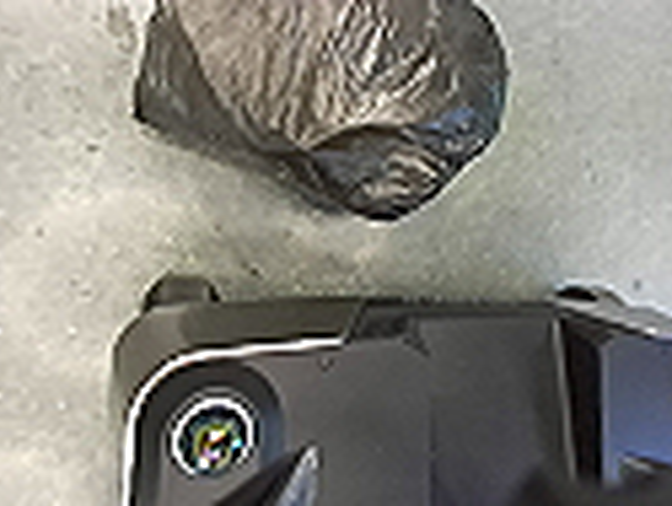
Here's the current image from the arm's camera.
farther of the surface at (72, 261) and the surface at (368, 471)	surface at (72, 261)
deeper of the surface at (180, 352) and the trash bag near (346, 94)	trash bag near (346, 94)
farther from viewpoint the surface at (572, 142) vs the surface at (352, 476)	surface at (572, 142)
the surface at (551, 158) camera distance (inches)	30.6
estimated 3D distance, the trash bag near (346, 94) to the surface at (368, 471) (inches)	12.5
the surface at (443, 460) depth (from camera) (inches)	17.9
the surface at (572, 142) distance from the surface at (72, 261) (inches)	29.6
